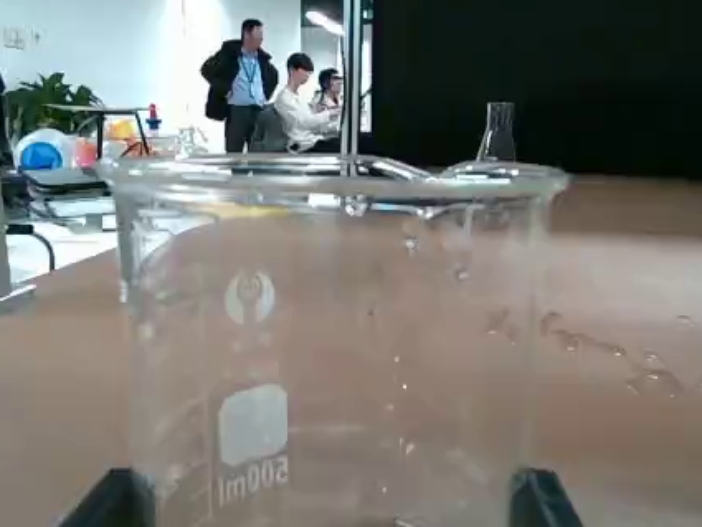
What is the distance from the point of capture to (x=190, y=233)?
127mm

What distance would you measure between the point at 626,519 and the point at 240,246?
0.171m

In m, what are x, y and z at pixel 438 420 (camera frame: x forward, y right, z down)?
(0.158, 0.022, 0.039)

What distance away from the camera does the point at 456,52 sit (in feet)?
4.759

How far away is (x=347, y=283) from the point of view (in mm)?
134

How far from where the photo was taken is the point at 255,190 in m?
0.124

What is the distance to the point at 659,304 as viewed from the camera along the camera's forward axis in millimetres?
457

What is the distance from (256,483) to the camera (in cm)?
14.2

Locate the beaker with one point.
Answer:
(334, 395)

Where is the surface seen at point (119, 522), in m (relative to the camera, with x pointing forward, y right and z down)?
(0.126, -0.045, 0.051)

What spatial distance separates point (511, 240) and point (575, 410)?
180mm

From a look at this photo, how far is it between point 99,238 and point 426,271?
0.582m

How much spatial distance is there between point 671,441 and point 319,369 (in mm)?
198

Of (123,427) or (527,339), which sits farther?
(123,427)

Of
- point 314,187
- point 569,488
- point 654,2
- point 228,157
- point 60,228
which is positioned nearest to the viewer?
point 314,187

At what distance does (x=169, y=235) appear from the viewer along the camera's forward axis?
0.418 feet

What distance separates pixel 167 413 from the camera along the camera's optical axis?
0.137m

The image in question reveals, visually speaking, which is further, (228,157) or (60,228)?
(60,228)
